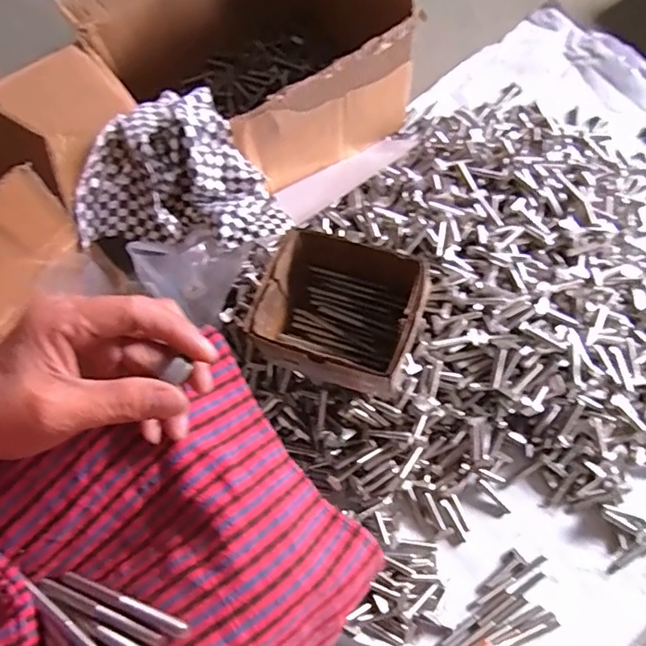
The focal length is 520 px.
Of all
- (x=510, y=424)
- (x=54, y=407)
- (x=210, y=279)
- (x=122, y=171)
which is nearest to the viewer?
(x=54, y=407)

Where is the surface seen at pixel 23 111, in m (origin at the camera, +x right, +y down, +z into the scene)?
(-0.353, -0.248, 0.643)

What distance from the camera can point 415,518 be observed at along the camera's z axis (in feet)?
1.932

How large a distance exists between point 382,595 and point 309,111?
21.77 inches

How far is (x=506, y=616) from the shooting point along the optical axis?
0.542 metres

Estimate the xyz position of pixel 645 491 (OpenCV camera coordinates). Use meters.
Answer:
(0.379, 0.199, 0.589)

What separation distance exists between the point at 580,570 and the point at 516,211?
0.425 metres

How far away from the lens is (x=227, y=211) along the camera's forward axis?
21.74 inches

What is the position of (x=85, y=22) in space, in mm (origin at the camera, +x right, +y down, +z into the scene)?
(-299, -376, 694)

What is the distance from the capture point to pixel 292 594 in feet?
0.849

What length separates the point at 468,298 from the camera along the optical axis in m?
0.596

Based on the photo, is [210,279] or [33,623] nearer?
[33,623]

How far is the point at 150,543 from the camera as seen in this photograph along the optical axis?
282mm

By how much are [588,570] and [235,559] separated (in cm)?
48.5

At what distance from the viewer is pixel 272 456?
307 millimetres

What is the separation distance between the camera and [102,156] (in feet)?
1.813

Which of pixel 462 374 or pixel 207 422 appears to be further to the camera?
pixel 462 374

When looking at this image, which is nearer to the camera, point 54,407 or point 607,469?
point 54,407

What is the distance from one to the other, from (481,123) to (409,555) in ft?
1.992

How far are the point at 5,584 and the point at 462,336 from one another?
0.466 metres

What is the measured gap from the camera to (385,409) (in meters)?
0.565

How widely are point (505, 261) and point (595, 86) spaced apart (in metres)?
0.402

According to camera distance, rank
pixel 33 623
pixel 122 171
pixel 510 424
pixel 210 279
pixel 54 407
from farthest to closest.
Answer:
pixel 210 279 > pixel 510 424 > pixel 122 171 > pixel 33 623 > pixel 54 407
